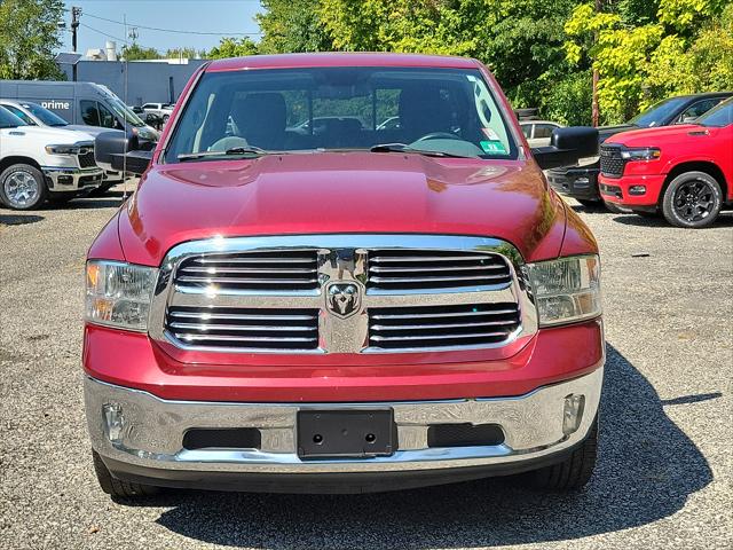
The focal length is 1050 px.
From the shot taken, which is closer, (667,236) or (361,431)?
(361,431)

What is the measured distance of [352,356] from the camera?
3.46 metres

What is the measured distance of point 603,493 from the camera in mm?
4230

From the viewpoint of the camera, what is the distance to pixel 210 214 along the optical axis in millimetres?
3623

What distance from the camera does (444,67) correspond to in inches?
212

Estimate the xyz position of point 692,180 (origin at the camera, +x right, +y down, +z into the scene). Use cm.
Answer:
(414, -120, 1332)

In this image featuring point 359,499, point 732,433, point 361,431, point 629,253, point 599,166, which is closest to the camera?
point 361,431

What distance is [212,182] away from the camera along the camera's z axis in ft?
13.4

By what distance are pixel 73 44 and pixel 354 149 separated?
75.0m

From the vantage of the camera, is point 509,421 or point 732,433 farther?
point 732,433

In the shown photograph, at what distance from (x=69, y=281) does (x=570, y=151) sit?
6.17 m

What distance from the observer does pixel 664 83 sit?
22.0m

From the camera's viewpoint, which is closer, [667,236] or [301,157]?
[301,157]

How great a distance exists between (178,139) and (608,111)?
22.7 metres

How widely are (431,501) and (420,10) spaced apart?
36.1 meters

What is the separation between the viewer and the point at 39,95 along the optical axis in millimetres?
23719

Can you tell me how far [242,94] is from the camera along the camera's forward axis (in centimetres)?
520

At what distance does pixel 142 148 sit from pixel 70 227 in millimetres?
9737

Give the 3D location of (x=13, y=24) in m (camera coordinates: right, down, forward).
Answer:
(-14.19, -10.05, 42.12)

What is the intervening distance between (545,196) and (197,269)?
4.61 feet

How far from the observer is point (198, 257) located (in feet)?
11.5

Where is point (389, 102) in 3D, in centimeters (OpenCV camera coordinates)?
(11, -84, 513)

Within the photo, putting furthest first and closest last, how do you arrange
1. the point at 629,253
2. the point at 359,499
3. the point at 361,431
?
the point at 629,253, the point at 359,499, the point at 361,431
